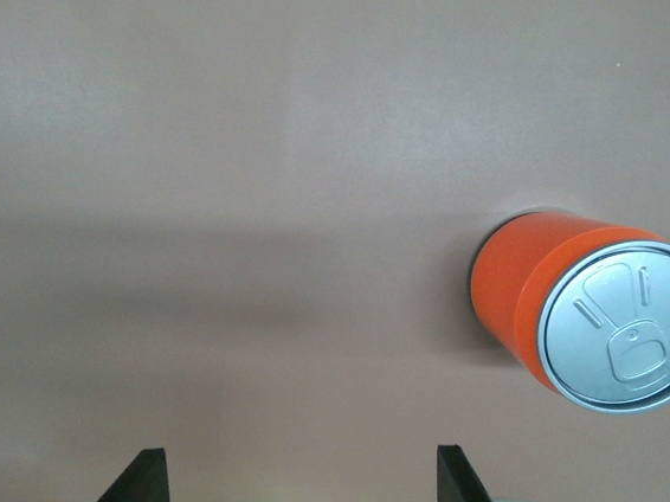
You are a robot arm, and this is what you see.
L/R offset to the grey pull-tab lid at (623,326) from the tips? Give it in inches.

Right 10.8 in.

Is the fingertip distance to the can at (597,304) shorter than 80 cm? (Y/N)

Y.

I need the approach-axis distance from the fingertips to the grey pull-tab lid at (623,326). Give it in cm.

Around 24.5 cm.

